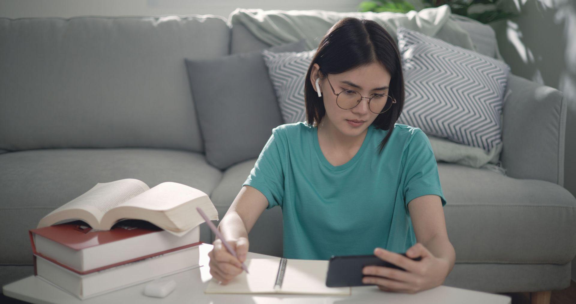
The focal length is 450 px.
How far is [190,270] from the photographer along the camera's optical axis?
78 cm

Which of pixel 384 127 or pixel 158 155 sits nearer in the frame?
pixel 384 127

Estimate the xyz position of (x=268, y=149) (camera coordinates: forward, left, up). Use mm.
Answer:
(1102, 49, 5)

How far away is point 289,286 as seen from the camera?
69 cm

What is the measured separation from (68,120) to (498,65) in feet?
5.82

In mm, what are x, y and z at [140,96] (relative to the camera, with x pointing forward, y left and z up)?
(1913, 623, 236)

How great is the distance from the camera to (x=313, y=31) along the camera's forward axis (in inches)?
80.3

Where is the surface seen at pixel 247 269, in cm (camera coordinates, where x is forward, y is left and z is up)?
(71, 6, -19)

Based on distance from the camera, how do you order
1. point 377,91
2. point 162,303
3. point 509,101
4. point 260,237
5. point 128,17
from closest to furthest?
point 162,303
point 377,91
point 260,237
point 509,101
point 128,17

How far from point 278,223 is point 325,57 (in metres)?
0.56

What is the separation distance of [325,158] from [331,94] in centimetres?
16

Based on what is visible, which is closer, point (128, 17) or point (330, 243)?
point (330, 243)

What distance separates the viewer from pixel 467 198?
54.5 inches

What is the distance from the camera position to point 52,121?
187 cm

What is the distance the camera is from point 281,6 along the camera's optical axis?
116 inches

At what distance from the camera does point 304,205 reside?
108 centimetres

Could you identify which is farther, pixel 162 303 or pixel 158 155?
pixel 158 155

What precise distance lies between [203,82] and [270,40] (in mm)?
381

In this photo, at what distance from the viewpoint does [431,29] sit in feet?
6.53

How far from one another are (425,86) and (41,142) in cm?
157

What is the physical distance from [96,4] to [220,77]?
1557 millimetres

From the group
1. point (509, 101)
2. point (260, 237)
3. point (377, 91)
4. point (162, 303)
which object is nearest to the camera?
point (162, 303)

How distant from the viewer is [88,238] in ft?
2.35
